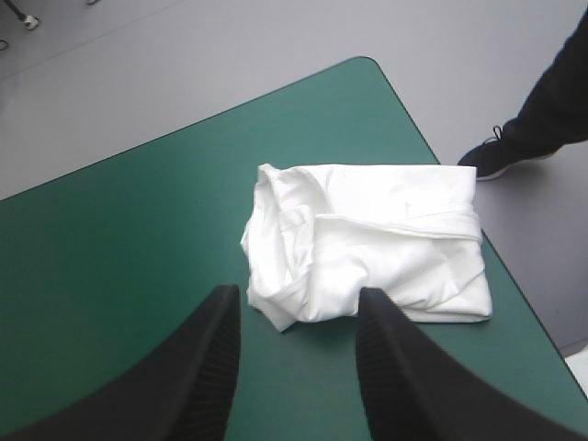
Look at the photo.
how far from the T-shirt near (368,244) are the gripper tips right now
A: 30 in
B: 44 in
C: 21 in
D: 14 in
D
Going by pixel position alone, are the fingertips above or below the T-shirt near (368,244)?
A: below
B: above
A
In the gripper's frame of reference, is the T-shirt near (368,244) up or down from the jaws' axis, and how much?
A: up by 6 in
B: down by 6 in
B
